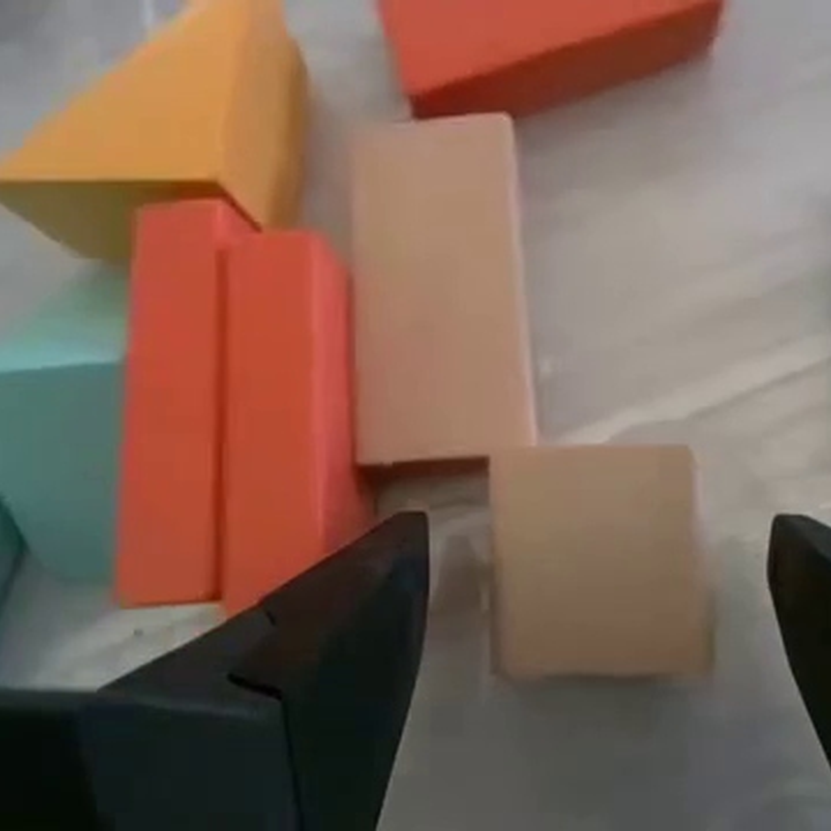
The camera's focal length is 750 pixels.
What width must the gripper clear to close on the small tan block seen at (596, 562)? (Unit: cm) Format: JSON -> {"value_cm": 3.1}
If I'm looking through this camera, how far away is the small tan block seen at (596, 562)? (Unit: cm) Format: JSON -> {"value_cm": 10.9}
